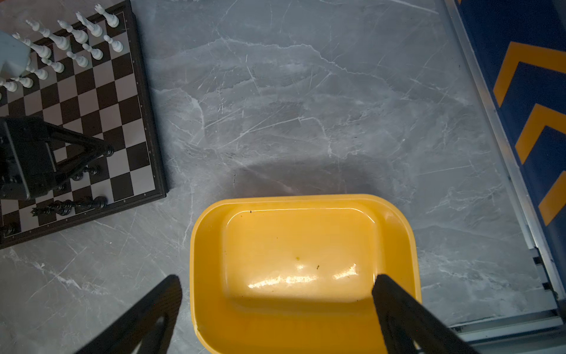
Turning the photo 90 degrees so its left edge becomes the bottom, would the white pawn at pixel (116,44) be above or below the gripper?
below
If the image were rotated by four quarter turns, would the board at pixel (93,100) sit on the right or left?
left
Would you be wrong to say the white pawn is in neither the centre nor the left of the picture?
yes
